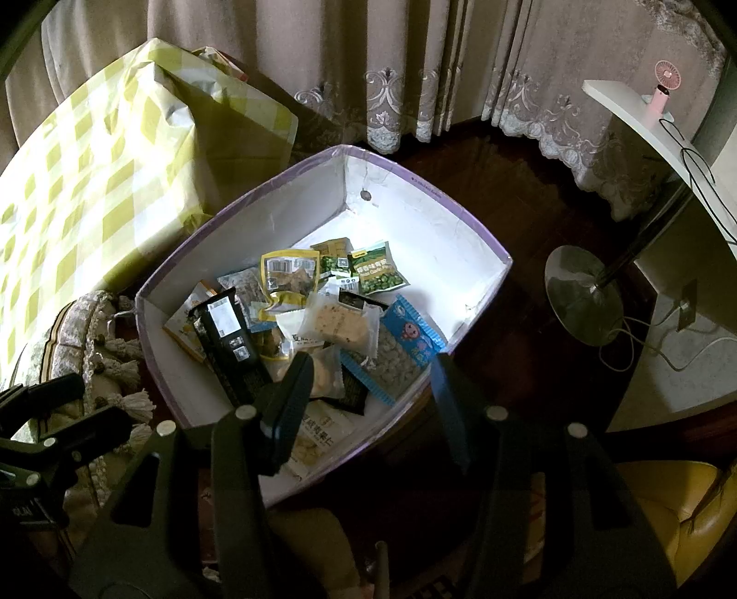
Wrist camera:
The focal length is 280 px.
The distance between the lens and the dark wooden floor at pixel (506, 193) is 116.0 cm.
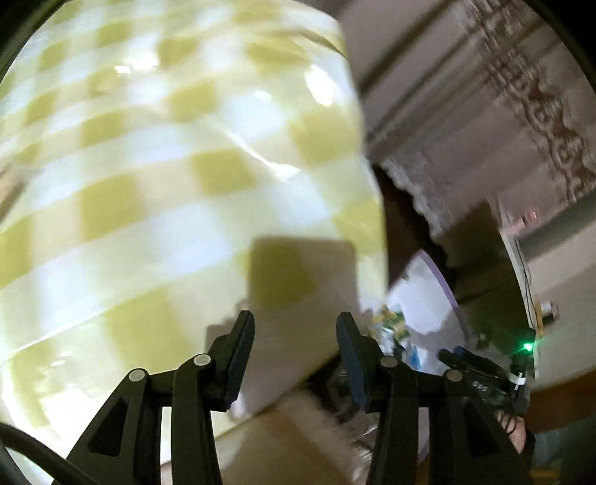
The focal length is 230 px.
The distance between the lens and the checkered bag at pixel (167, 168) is 18.0 cm.
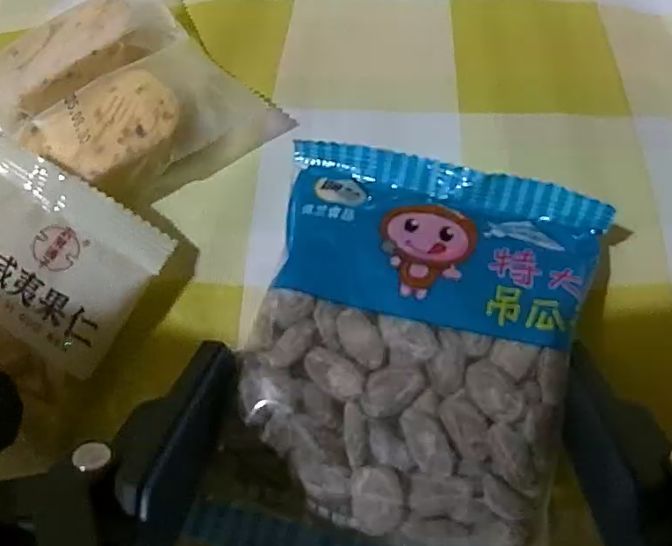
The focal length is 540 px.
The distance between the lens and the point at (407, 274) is 11.0 cm.
